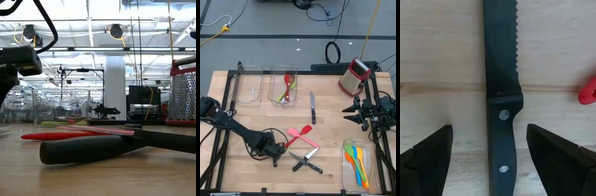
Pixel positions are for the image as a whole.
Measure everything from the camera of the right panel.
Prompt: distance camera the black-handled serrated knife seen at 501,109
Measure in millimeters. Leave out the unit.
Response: 95

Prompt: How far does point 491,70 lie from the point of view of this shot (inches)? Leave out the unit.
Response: 3.4

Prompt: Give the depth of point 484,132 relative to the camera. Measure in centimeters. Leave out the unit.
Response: 10.2

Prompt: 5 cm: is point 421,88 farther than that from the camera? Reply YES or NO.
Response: YES

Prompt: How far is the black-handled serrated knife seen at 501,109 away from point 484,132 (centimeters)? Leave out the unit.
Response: 1.9

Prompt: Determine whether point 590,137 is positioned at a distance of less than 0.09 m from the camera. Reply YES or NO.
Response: NO

